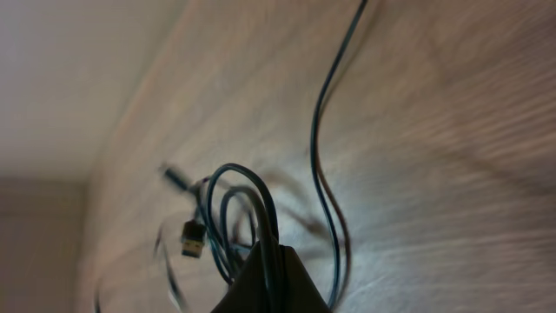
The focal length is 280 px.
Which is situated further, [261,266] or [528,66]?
[528,66]

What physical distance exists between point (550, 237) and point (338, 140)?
0.356 ft

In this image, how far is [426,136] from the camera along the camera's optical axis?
5.62 inches

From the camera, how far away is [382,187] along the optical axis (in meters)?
0.157

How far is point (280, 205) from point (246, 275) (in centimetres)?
14.8

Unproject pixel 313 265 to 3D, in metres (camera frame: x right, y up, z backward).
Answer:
(0.025, -0.073, -0.186)

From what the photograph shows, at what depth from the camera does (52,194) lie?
0.905 metres

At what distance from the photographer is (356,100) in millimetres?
178

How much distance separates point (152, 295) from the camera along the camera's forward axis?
0.383 metres

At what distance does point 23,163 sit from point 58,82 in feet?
1.353

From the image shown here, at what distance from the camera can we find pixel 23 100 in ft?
1.922

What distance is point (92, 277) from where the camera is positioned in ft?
2.238

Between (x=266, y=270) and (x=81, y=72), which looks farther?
(x=81, y=72)

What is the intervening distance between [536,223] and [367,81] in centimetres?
10.7

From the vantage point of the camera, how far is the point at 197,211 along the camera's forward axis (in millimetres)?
315

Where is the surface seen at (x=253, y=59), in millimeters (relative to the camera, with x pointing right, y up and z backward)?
(-21, 93, -271)

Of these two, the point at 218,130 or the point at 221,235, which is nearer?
the point at 221,235
